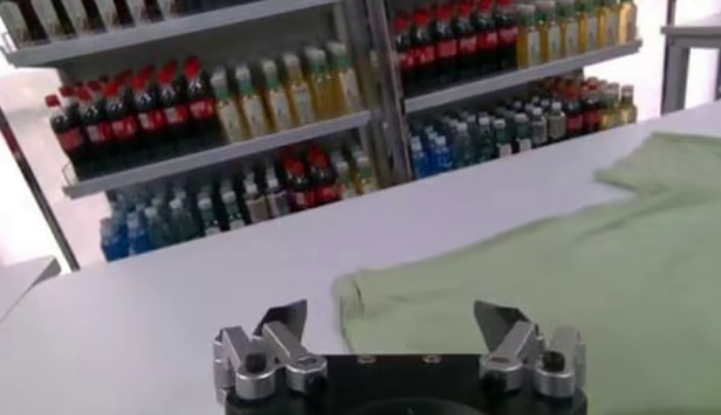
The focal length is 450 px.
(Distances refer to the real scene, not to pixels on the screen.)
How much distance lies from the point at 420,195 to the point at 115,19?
1060 millimetres

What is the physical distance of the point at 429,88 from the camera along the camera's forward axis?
4.671 ft

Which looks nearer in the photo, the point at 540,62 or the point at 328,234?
the point at 328,234

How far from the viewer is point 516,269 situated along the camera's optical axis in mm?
405

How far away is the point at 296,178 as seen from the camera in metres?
1.402

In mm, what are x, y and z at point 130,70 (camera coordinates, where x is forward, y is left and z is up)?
(1445, 738, 440)

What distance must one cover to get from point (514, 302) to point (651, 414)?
4.84 inches

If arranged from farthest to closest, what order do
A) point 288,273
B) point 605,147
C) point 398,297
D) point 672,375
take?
point 605,147
point 288,273
point 398,297
point 672,375

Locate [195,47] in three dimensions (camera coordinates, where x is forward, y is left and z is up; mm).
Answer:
(1498, 550, 533)

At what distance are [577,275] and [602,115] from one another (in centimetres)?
141.4

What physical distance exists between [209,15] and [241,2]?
4.21 inches

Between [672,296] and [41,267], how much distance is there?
703 millimetres

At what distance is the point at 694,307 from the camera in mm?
326

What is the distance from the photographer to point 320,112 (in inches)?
53.81

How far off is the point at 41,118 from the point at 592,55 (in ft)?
6.242

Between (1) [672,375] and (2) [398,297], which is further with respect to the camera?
(2) [398,297]

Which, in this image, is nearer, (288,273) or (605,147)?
(288,273)

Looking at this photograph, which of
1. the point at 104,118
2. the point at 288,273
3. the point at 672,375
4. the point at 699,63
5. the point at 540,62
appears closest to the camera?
the point at 672,375

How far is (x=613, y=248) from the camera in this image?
0.404 meters

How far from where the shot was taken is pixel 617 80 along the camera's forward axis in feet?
7.179

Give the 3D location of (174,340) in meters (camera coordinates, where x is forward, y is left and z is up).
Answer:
(0.408, 0.168, -0.120)

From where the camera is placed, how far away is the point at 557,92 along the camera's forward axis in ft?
5.311

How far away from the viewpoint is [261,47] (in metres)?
1.554
